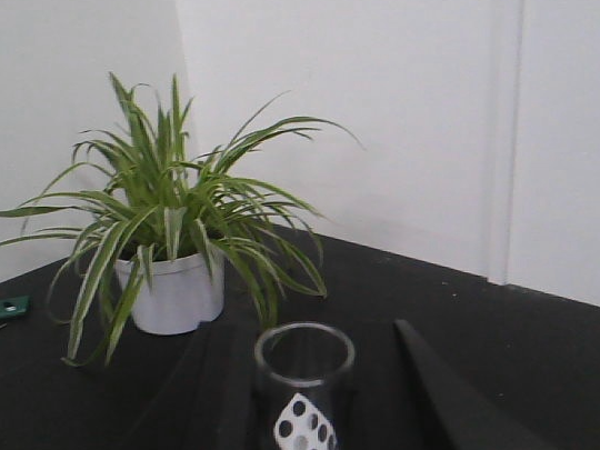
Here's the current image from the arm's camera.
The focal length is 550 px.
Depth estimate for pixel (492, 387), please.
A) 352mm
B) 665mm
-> B
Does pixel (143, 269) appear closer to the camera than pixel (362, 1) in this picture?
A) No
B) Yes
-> B
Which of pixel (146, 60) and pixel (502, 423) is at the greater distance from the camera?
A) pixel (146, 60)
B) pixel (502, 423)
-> A
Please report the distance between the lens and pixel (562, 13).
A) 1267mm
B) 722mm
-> B
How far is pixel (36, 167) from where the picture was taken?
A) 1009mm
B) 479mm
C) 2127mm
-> A
